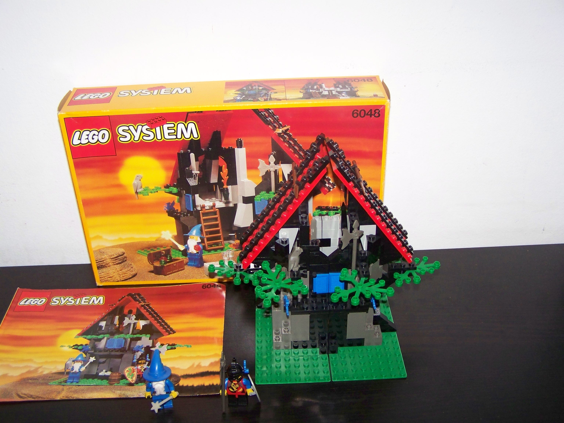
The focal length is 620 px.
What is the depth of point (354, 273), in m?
0.458
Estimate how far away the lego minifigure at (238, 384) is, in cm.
48.1
